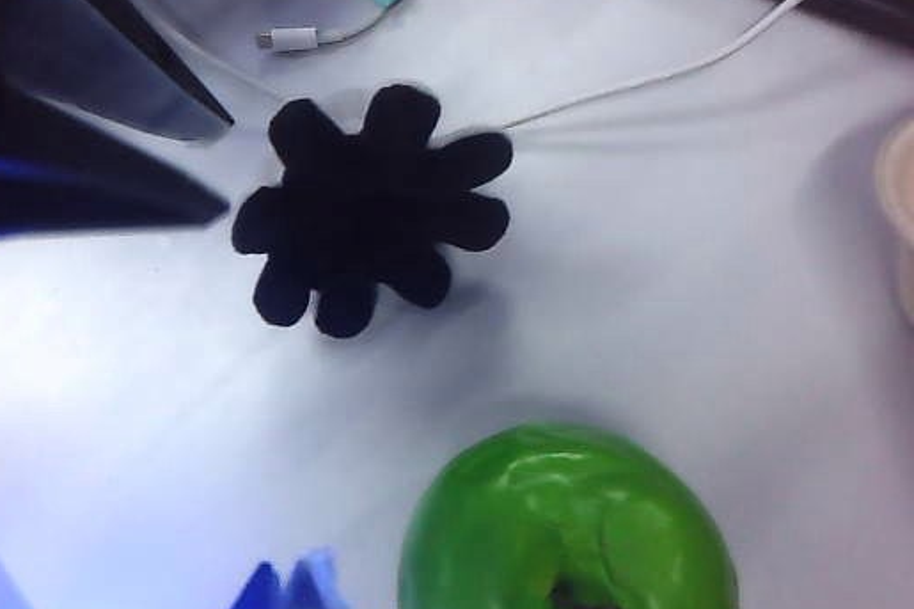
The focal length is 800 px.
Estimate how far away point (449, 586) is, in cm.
18.4
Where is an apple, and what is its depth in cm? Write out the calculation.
Location: (565, 561)
Endpoints: (401, 554), (728, 554)
Size in pixels = 728 - 401 = 327 px
Physical size ~ 7.4 cm
Distance = focal length * physical size / size in pixels = 800 * 7.4 / 327 = 18.1 cm
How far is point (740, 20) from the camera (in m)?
0.293
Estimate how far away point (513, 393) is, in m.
0.261
